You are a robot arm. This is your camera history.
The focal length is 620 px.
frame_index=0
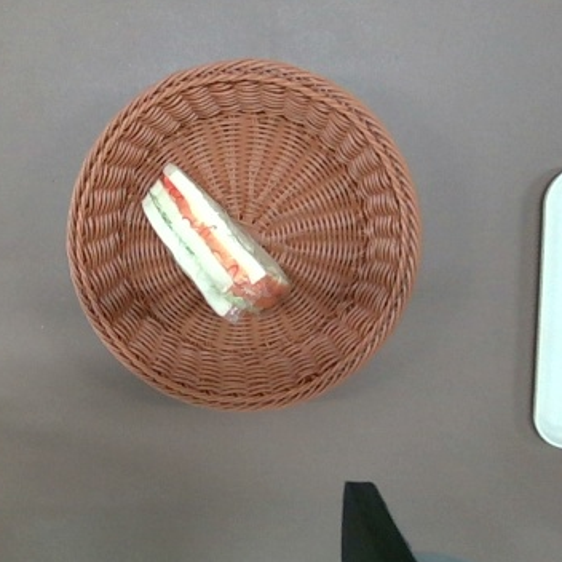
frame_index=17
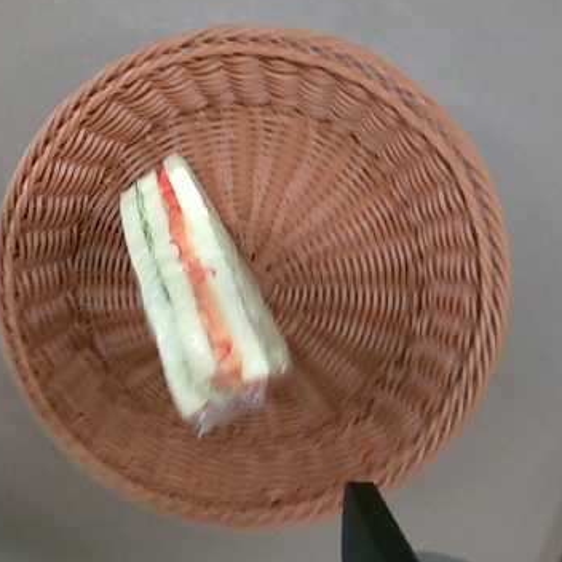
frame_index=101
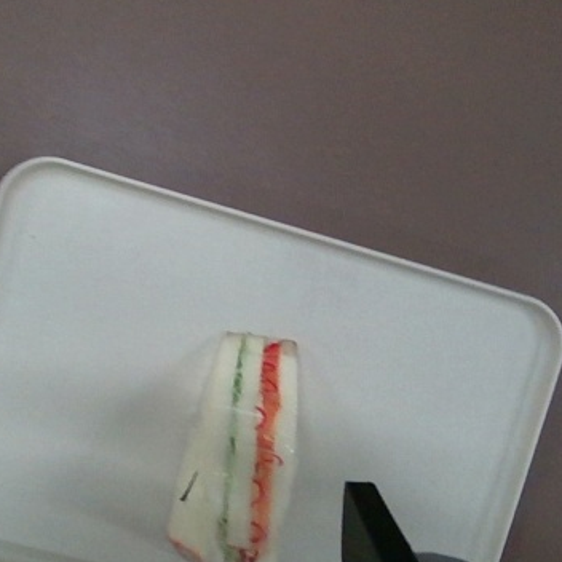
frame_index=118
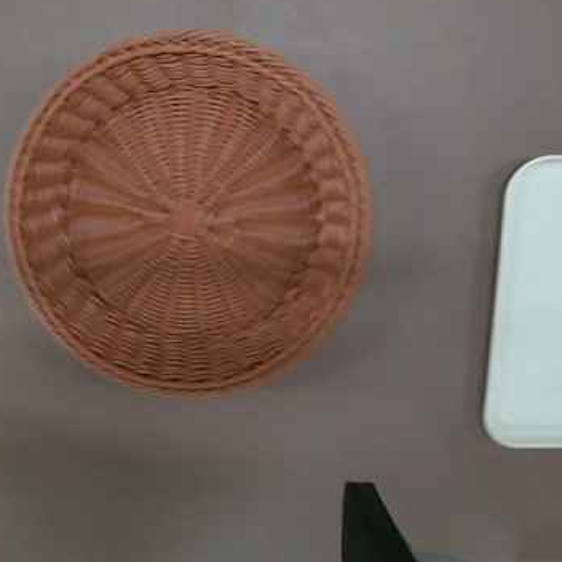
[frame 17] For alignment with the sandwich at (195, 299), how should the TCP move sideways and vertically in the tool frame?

right by 0.5 cm, up by 2.5 cm

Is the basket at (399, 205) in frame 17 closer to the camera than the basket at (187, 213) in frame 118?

yes

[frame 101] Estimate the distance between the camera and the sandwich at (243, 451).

approx. 34.5 cm

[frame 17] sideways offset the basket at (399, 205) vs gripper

right by 12.7 cm

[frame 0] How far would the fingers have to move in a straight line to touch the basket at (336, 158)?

approx. 42.6 cm

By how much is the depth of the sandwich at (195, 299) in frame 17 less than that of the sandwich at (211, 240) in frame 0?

16.7 cm

